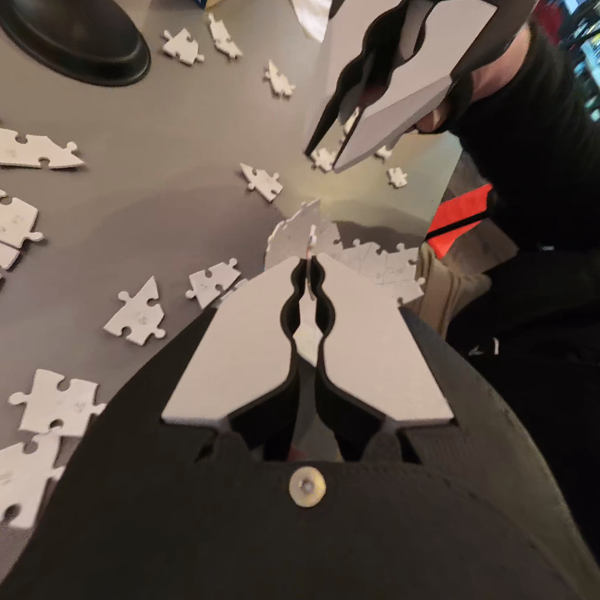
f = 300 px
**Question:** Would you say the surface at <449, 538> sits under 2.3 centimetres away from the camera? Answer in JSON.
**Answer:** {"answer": false}

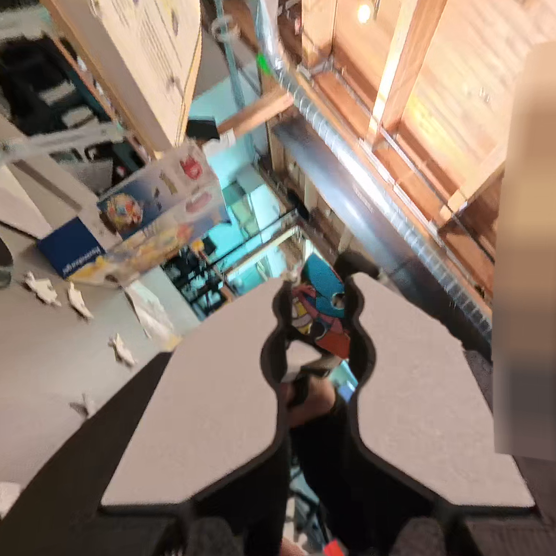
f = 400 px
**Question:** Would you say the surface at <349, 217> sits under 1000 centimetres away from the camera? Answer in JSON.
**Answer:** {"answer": true}

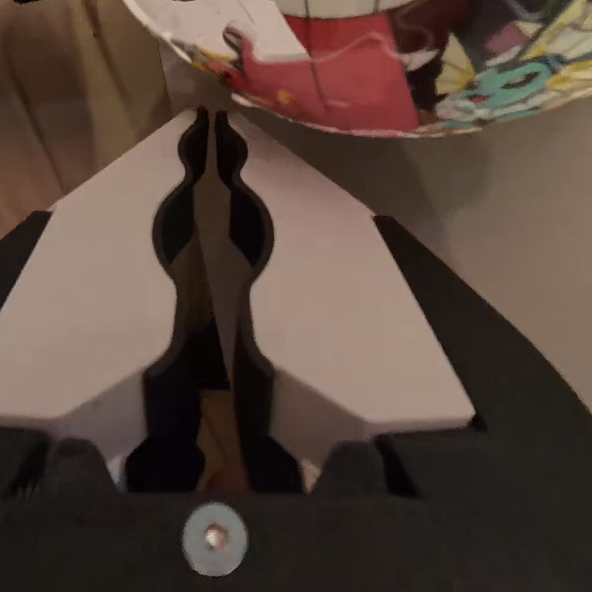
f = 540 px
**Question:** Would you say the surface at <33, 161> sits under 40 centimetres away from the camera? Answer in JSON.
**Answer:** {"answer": true}

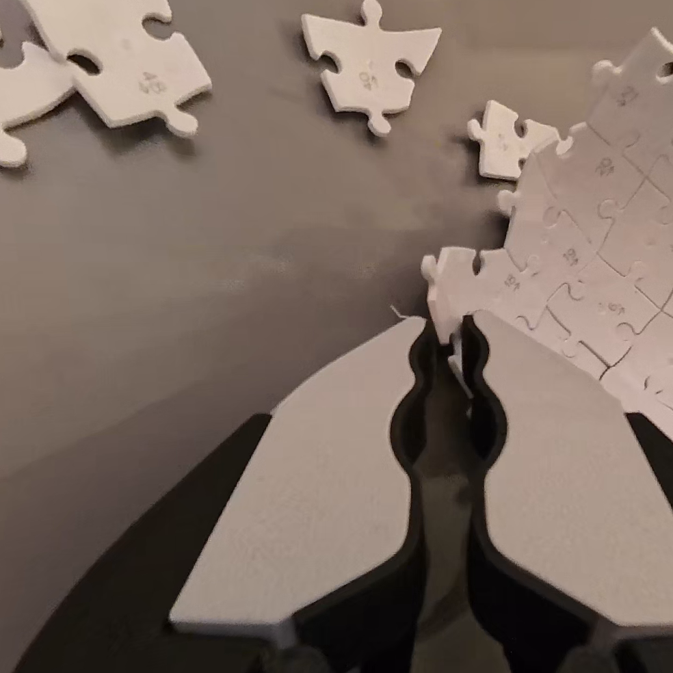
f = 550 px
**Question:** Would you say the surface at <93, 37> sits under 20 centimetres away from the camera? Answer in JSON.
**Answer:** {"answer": true}

